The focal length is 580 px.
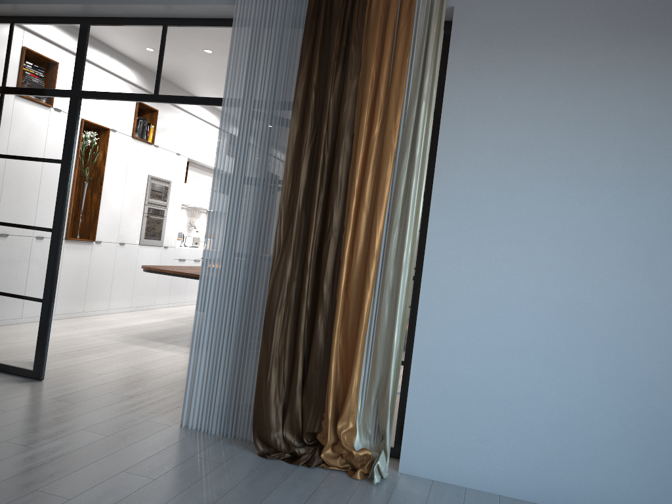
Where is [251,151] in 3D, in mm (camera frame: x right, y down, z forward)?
(-526, -533, 3629)

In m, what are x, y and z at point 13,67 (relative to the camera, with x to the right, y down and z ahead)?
(-2.49, -1.31, 4.49)

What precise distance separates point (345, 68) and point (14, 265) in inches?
114

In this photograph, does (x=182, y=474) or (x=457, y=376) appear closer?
(x=182, y=474)

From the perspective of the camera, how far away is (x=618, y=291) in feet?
10.0

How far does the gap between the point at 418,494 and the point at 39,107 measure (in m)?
3.79

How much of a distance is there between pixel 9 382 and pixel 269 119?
104 inches

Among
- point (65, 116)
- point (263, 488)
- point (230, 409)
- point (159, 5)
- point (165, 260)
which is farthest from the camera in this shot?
point (165, 260)

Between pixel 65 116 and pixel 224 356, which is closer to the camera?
pixel 224 356

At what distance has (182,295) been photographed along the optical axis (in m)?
9.56

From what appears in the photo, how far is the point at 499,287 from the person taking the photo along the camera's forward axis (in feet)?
10.6

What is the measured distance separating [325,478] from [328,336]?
759mm

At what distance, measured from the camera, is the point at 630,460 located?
118 inches

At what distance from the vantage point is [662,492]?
2955 millimetres

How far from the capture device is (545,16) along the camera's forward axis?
324 cm

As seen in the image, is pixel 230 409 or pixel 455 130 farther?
pixel 230 409

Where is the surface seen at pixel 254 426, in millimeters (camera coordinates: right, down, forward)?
(-462, 1076, 3292)

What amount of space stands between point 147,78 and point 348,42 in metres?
1.58

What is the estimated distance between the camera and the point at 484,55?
332cm

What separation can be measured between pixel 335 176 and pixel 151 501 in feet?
6.27

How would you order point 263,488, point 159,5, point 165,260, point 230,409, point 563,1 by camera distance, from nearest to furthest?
point 263,488, point 563,1, point 230,409, point 159,5, point 165,260

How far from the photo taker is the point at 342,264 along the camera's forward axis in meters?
3.31

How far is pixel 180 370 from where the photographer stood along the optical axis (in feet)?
16.7
